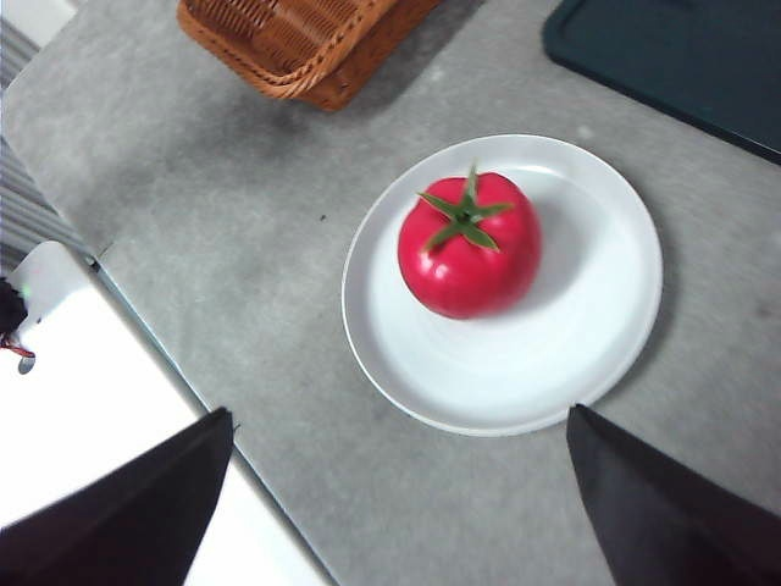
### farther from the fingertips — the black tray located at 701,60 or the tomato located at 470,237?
the black tray

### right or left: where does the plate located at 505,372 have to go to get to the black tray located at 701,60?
right

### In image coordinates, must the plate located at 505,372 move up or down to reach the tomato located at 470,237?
up

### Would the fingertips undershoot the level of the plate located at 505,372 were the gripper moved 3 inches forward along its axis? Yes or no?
yes

